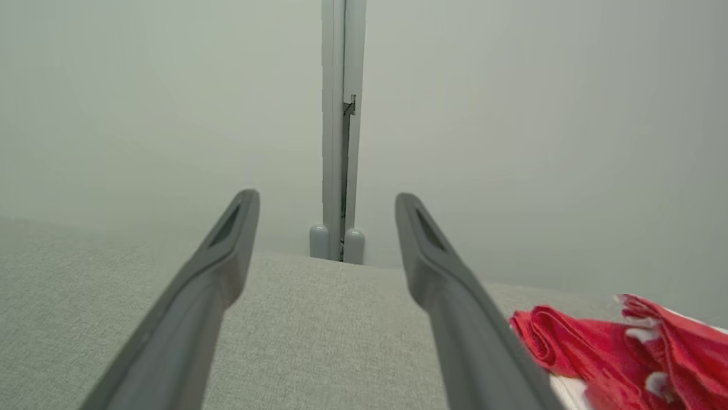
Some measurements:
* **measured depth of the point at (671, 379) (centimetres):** 20.8
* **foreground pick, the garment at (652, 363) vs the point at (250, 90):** garment at (652, 363)
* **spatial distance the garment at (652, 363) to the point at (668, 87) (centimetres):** 42.8
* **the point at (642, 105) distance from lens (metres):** 0.515
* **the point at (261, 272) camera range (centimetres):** 37.3
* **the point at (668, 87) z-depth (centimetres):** 49.9
